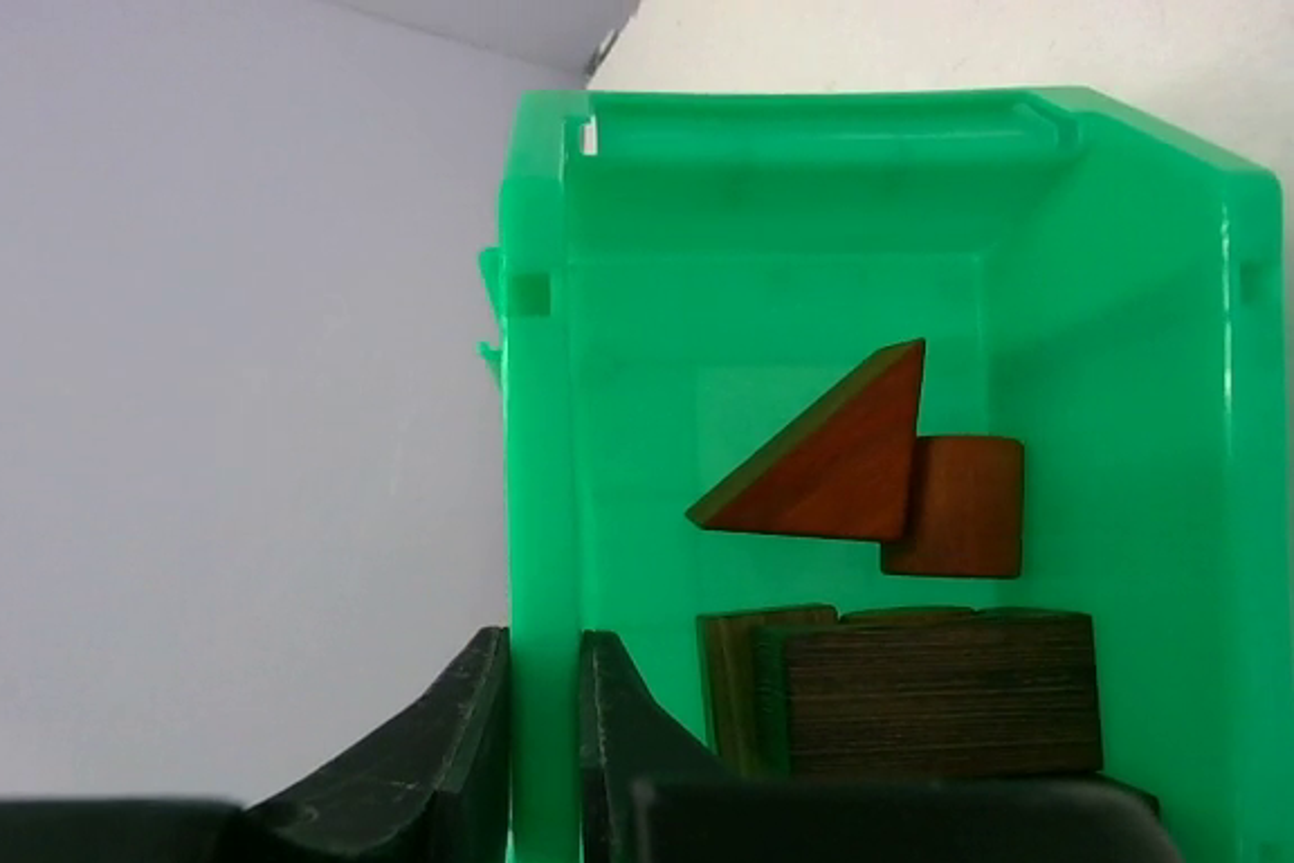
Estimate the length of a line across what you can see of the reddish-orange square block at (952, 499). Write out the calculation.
Physical span ≈ 3.2 cm
Opposite edges: (950, 577), (955, 438)
Span in pixels = √((955 - 950)² + (577 - 438)²) = 139 px
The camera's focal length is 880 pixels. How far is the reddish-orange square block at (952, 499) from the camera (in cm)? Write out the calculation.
Distance = focal length × physical span / span in pixels = 880 × 3.2 / 139 = 20.3 cm
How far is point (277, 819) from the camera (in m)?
0.072
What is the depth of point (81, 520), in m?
0.545
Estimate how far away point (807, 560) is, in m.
0.210
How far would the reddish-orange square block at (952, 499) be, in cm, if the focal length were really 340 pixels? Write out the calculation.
Distance = focal length × physical span / span in pixels = 340 × 3.2 / 139 = 7.8 cm
